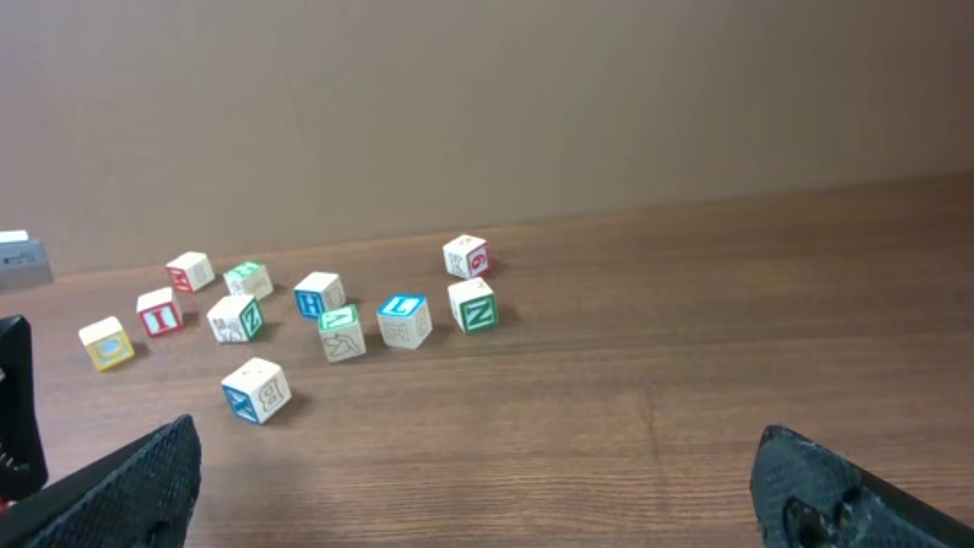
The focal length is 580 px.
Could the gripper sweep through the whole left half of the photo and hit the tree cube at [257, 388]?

Yes.

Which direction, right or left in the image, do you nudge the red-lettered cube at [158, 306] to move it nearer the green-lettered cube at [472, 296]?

Right.

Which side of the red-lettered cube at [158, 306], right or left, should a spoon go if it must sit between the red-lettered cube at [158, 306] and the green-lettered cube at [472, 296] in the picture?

Right.

